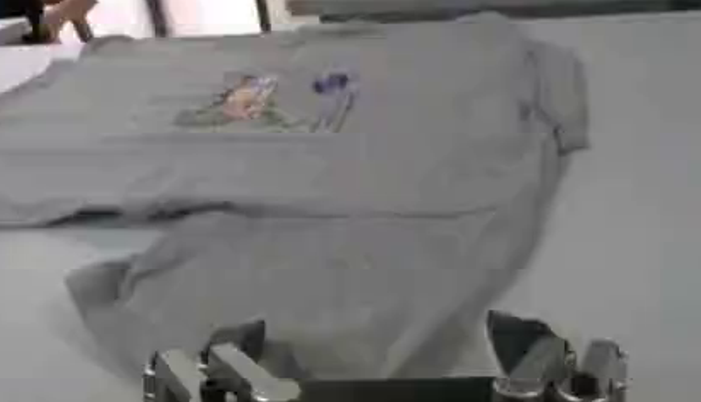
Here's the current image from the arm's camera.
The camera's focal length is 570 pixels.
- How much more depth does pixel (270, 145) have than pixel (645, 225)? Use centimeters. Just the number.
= 12.8
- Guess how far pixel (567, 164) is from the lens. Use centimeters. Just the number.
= 35.1
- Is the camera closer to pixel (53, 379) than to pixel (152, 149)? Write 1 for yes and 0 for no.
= 1
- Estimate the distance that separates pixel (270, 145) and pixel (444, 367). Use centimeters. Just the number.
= 24.0
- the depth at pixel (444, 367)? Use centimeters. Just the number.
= 22.2
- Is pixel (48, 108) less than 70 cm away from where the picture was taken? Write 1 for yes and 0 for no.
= 1
